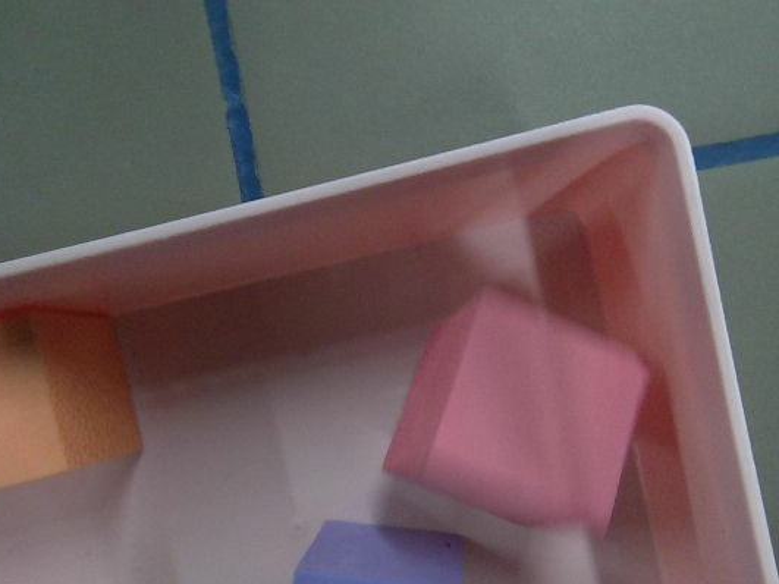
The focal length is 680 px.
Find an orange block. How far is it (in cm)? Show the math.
Pixel: (33, 402)
Edge pixels: (0, 319), (40, 477)
Apparent size = √((40 - 0)² + (477 - 319)²) = 163 px
Real size ≈ 6.0 cm
Depth = focal length × real size / apparent size = 680 × 6.0 / 163 = 25.0 cm
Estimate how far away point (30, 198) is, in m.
0.311
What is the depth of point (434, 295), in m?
0.296
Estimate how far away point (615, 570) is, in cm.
29.5
